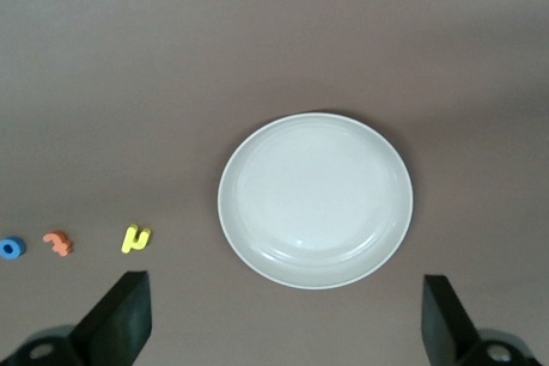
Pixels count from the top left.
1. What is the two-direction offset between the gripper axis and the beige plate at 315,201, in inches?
Move 0.3 inches right and 2.7 inches down.
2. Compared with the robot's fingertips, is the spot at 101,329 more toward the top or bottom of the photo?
The spot at 101,329 is nearer the bottom of the photo than the robot's fingertips.
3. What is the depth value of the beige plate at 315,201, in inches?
I'd estimate 19.4 inches.
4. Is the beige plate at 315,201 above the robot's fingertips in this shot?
Yes.
